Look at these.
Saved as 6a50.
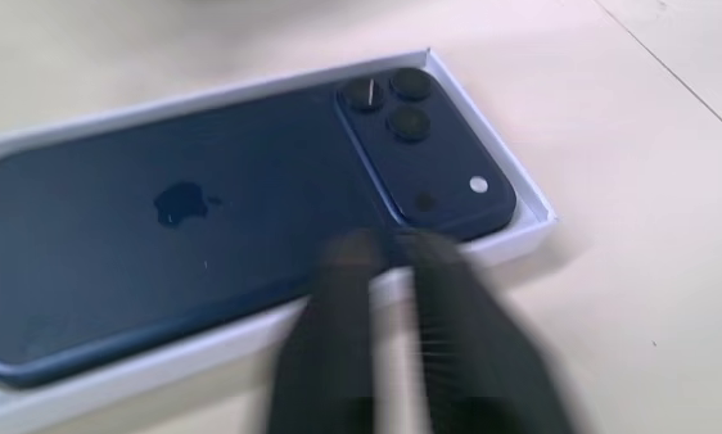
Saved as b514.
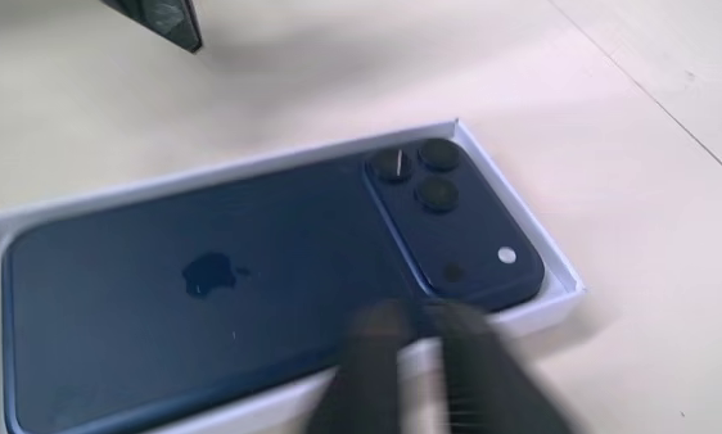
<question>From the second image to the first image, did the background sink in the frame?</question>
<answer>no</answer>
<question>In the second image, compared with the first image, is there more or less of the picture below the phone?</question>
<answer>less</answer>
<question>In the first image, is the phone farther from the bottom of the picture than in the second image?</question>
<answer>yes</answer>
